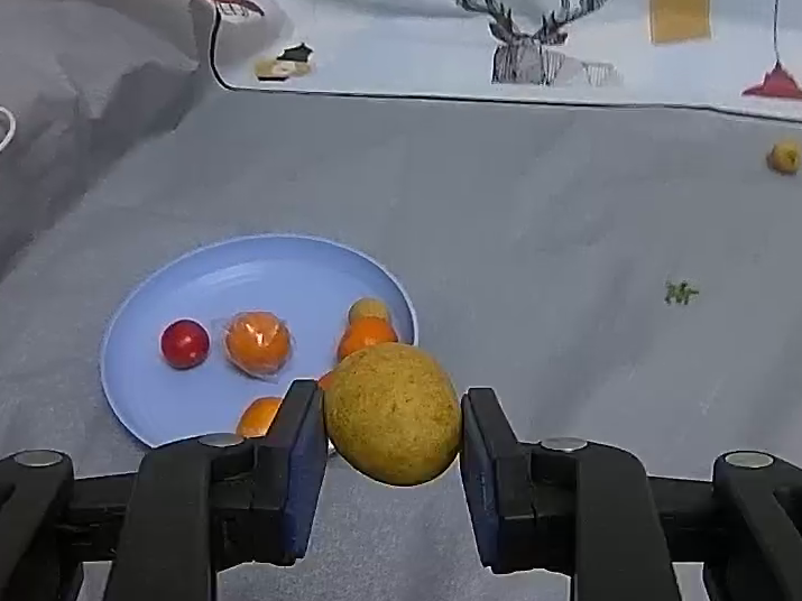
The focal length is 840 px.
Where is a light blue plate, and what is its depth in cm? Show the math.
Pixel: (306, 279)
Edges: (105, 394), (374, 261)
Size in pixels = √((374 - 105)² + (394 - 261)²) = 300 px
Physical size ≈ 19.7 cm
Distance = focal length × physical size / size in pixels = 840 × 19.7 / 300 = 55.2 cm
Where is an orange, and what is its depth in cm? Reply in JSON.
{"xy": [257, 340], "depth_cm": 49.8}
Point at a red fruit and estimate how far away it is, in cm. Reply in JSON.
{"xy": [182, 340], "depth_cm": 51.2}
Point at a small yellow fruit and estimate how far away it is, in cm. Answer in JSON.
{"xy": [388, 400], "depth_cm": 13.0}
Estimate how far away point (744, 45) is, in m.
0.761
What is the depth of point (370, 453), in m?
0.129
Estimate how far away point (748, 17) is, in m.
0.759
